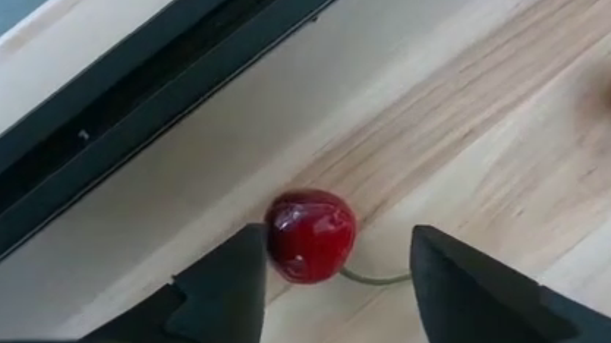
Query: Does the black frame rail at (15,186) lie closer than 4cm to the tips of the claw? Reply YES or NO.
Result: NO
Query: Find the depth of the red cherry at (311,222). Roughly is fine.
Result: Looks like 11cm.
